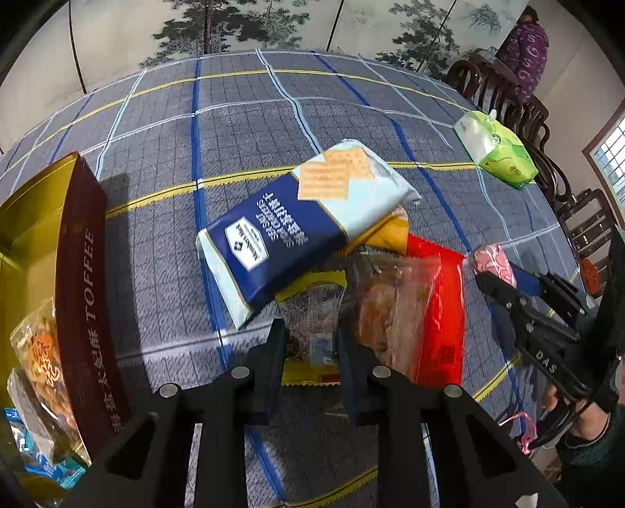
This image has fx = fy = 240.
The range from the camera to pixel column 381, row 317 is 4.8 inches.
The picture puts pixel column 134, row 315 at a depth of 4.4 inches.
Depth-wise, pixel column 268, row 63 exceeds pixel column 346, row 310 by 5.8 inches.
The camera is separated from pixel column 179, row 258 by 5.2 inches.
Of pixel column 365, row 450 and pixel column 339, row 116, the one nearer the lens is pixel column 365, row 450.
